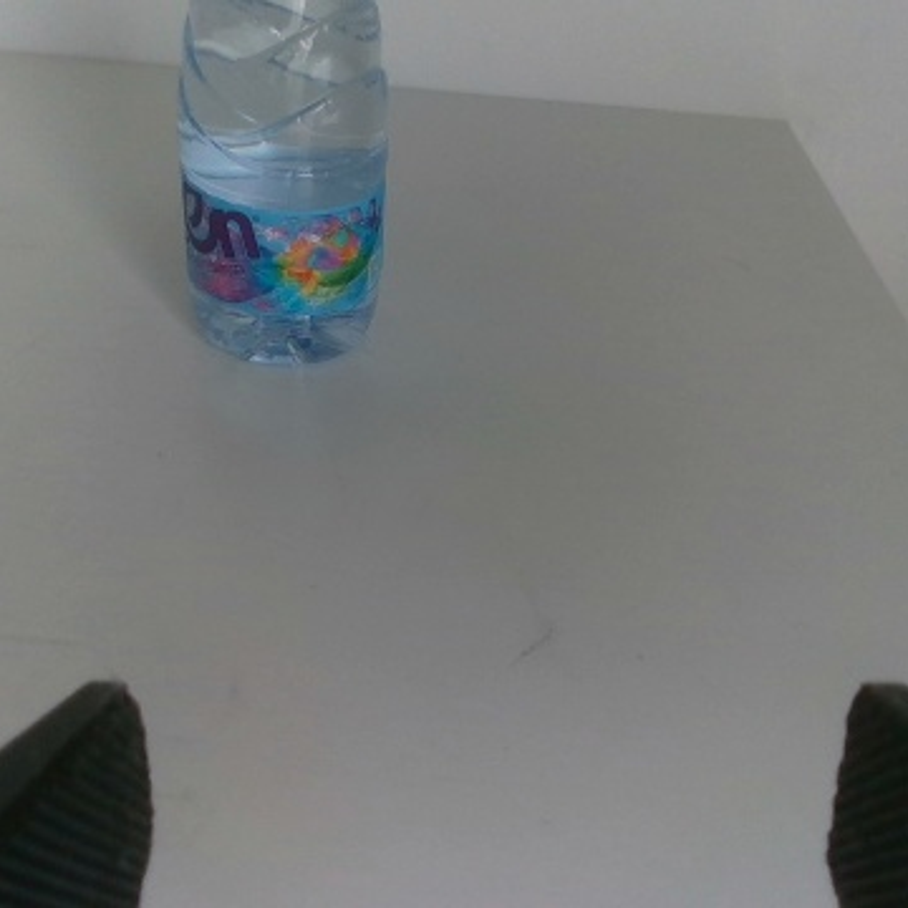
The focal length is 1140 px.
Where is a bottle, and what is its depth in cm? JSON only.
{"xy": [283, 84], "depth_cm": 32.6}
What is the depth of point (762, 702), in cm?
28.4
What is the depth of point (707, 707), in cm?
28.1
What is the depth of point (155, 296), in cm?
41.1
